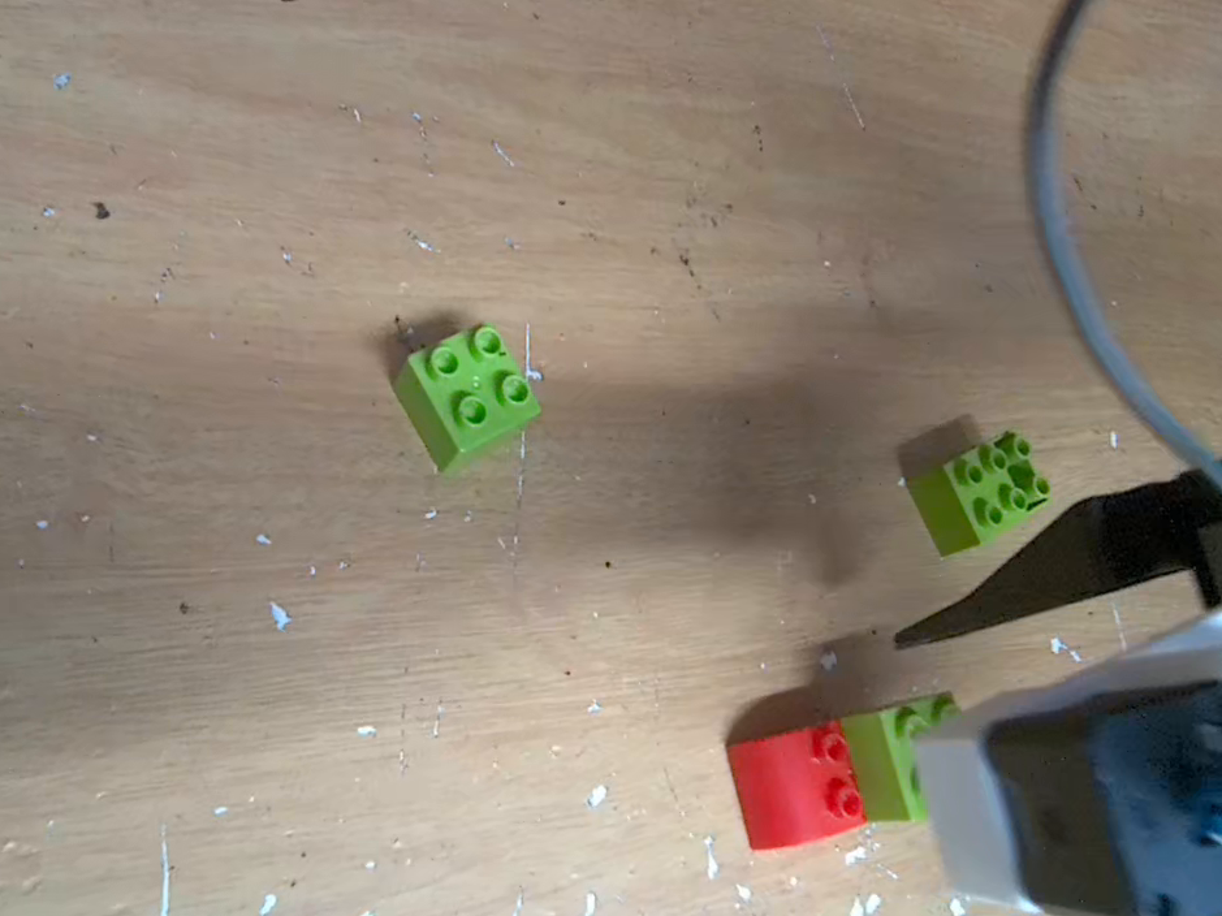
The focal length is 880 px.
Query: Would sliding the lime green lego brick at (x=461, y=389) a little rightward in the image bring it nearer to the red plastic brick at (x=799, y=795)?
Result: Yes.
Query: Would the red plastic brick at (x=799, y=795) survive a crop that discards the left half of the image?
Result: Yes.
